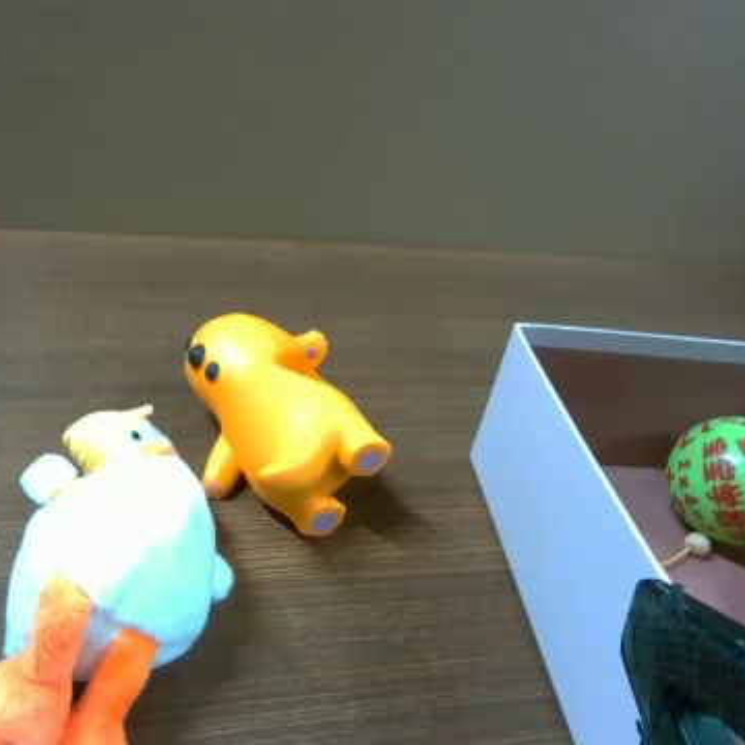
Would it be a mistake to describe the green ball as being to the right of the orange toy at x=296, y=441 in this photo?
No

If this photo were rotated 90 degrees counterclockwise, would the green ball end up nearer the bottom or top?
Top

